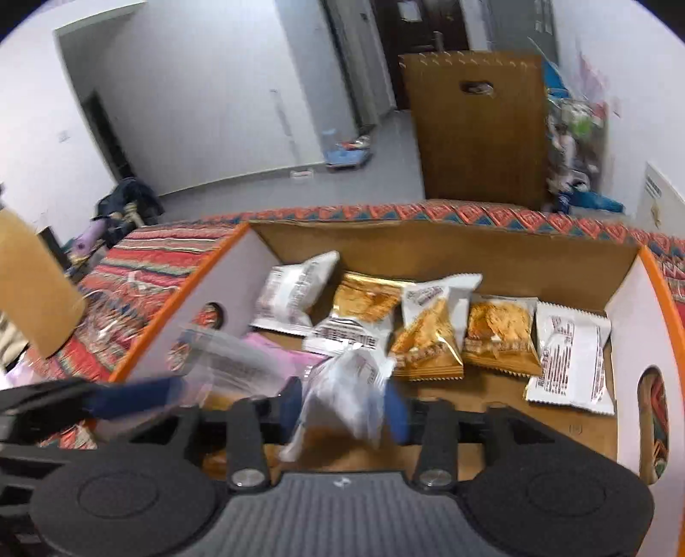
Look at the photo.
How far are the tall brown carton near <474, 129> and the striped red blanket near <171, 253> from each other? A rough figure will do.
Answer:
776 mm
What's the 3D distance the cardboard box near <450, 241> to the blurred white packet near <347, 385>? A rough figure will do.
Answer:
133 mm
What's the straight distance from point <612, 390> over to point <281, 88>? A rough figure will do.
Answer:
2703 mm
How far is the tall brown carton near <474, 129> from where the picture was taken? A rough figure will do.
Answer:
698 mm
